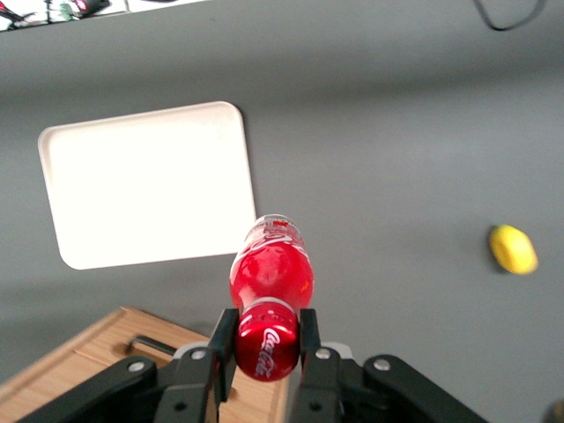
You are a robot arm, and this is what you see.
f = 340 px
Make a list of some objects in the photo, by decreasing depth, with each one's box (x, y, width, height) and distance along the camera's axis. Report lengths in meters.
- white tray: [39, 102, 217, 168]; 0.608 m
- yellow lemon: [489, 225, 49, 50]; 0.546 m
- wooden box: [0, 308, 288, 115]; 0.514 m

